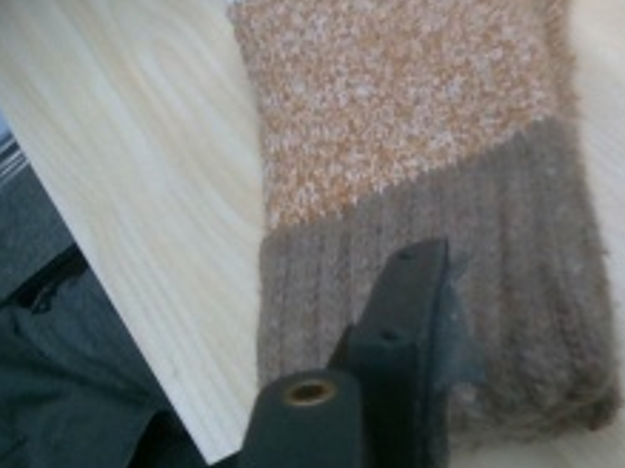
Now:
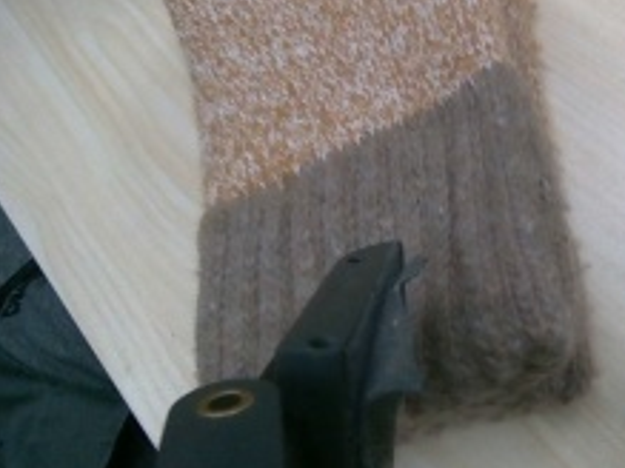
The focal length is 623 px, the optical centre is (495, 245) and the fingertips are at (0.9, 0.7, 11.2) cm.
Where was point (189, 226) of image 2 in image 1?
[242, 243]
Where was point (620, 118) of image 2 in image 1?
out of view
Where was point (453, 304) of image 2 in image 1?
[504, 335]
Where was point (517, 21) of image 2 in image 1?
[559, 73]
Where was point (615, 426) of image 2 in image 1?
out of view
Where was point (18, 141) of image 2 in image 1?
[77, 151]
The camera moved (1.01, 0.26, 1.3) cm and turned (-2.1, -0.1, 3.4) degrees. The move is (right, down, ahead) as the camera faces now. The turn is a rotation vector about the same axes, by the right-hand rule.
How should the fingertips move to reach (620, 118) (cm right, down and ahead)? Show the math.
Match in image 1: out of view, so can't triangulate
Depth ~ 16.5 cm
Right of the camera = (x - centre x) * depth / focal length = (620 - 495) * 16.5 / 623 = 3.3 cm
Down from the camera = (y - centre y) * depth / focal length = (118 - 245) * 16.5 / 623 = -3.4 cm
Offset = (right, down, depth) - fingertips = (3.3, -3.4, 16.5) - (0.9, 0.7, 11.2) = (2.4, -4.1, 5.3) cm
Between the fingers? no
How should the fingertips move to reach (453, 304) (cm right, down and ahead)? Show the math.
Match in image 1: (504, 335)
Lens distortion: small
Corrected for the turn = (504, 335) rotated by (2.1, 0.1, -3.4) degrees = (510, 311)
Shift in x = 510 - 453 = 57 px
Pixels from centre = 510 - 495 = 15 px
Depth = (focal length * move right - pixels from centre * move ahead) / shift = (623 * 1.01 - 15 * 1.3) / 57 = (629.23 - 19.5) / 57 = 609.73 / 57 = 10.7 cm
Right of the camera = (x - centre x) * depth / focal length = (453 - 495) * 10.7 / 623 = -0.7 cm
Down from the camera = (y - centre y) * depth / focal length = (304 - 245) * 10.7 / 623 = 1.0 cm
Offset = (right, down, depth) - fingertips = (-0.7, 1.0, 10.7) - (0.9, 0.7, 11.2) = (-1.6, 0.3, -0.5) cm
Between the fingers? yes
